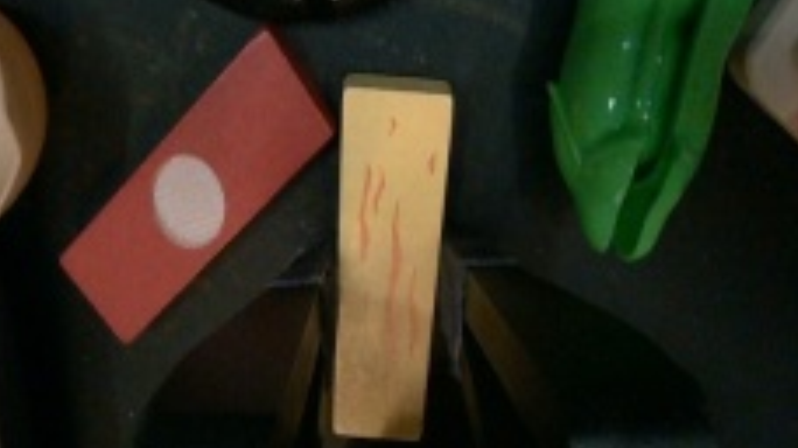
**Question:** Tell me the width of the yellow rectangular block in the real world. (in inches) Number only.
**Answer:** 0.9

